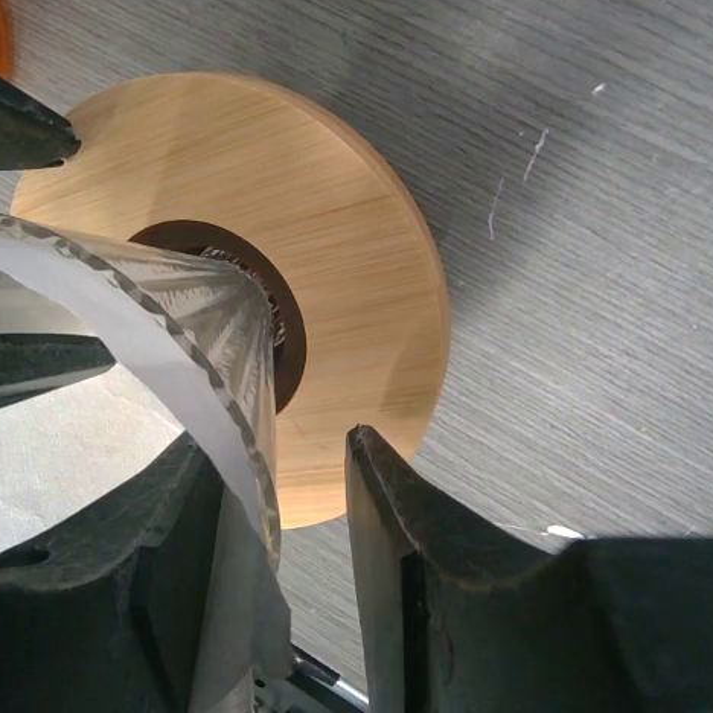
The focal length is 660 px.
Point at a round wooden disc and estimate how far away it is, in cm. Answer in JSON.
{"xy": [217, 150], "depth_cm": 14.3}
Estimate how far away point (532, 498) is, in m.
0.259
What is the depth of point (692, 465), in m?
0.230
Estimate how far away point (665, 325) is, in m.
0.215
